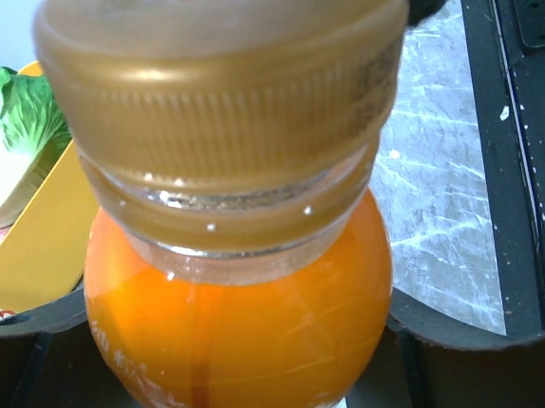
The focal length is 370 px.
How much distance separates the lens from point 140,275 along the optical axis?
0.066 m

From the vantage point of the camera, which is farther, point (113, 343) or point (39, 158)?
point (39, 158)

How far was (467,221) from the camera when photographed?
1.000 ft

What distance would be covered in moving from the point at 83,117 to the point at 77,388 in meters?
0.054

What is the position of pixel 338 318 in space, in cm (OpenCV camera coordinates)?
(1.2, 2.2, 7.0)

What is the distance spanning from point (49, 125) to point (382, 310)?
1.382 ft

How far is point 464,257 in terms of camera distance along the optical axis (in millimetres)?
294

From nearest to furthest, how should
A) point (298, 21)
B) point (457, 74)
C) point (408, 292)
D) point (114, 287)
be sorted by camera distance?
point (298, 21), point (114, 287), point (408, 292), point (457, 74)

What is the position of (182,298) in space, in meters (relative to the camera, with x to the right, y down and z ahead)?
(-0.016, 0.016, 0.064)

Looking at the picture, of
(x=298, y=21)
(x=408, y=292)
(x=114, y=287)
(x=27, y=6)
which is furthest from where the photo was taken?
(x=27, y=6)

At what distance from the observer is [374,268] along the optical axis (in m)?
0.075

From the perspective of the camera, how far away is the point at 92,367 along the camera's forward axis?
0.077m

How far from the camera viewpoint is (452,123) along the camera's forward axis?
34.5cm

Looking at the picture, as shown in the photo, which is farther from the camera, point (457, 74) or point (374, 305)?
point (457, 74)

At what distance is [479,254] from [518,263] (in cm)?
2.7

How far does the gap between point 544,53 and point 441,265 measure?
0.217 meters

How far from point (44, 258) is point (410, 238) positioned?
0.365 m

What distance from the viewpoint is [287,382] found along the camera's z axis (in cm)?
7.0

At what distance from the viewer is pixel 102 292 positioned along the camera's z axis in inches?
2.79

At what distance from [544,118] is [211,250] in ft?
1.175

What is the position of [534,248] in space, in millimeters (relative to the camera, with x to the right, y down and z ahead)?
(200, 34, 283)

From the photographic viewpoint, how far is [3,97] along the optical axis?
36.6cm

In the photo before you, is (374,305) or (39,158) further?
(39,158)
